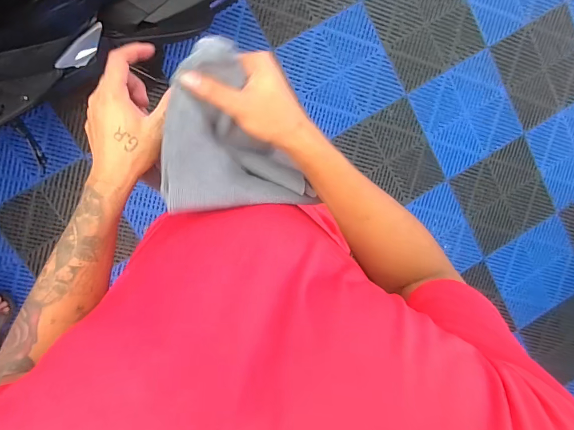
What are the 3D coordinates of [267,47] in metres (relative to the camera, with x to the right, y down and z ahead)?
(-0.075, -0.638, 1.335)

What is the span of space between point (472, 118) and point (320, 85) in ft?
2.13

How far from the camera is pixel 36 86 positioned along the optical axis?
2.974 feet

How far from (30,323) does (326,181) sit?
1.063ft

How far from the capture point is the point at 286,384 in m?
0.19

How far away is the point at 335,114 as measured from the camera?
1.39 metres

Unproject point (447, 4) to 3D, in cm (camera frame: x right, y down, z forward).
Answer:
(63.6, -83.9, 142.2)

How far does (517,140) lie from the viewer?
149.2cm

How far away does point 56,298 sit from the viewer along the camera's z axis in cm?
33.5

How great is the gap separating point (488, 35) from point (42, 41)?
155.6cm

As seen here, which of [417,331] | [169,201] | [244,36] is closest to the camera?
[417,331]

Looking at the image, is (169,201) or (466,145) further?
(466,145)

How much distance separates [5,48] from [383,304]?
37.78 inches

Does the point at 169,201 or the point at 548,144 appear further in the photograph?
the point at 548,144

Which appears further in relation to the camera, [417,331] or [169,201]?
[169,201]

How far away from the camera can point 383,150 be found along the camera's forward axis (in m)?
1.44

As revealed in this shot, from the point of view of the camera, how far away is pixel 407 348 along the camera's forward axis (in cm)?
21.1

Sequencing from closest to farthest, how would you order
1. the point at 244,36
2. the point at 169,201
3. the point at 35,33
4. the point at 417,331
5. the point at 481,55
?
the point at 417,331, the point at 169,201, the point at 35,33, the point at 244,36, the point at 481,55

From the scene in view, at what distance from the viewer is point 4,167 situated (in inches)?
48.51

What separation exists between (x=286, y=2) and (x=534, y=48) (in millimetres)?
1026

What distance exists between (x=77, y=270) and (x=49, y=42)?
0.70 meters

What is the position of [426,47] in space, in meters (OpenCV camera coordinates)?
(0.551, -0.665, 1.411)

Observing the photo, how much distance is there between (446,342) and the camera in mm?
226
